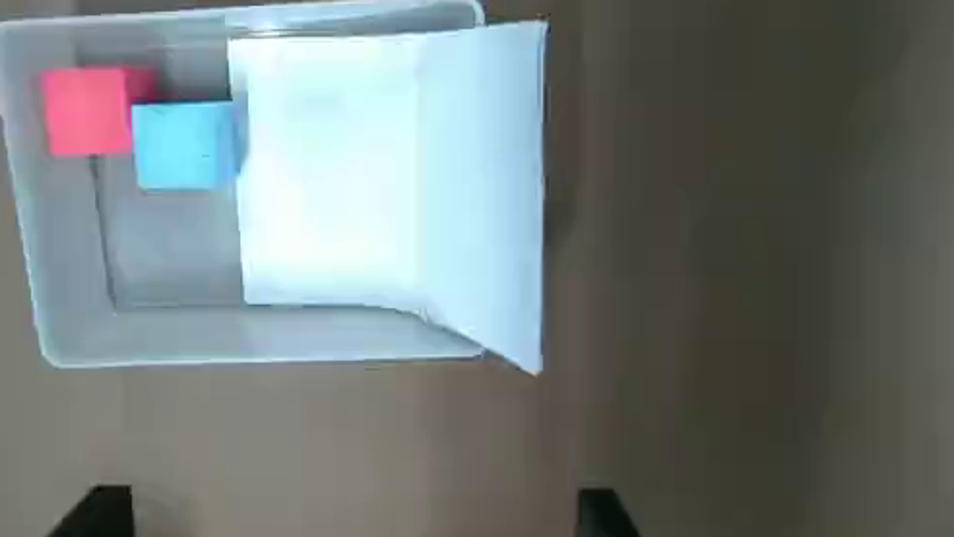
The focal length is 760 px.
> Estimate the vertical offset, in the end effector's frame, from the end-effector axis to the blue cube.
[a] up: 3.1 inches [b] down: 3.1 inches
a
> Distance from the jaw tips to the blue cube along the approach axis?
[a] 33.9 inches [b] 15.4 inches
b
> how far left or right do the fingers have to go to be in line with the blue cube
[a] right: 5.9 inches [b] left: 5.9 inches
b
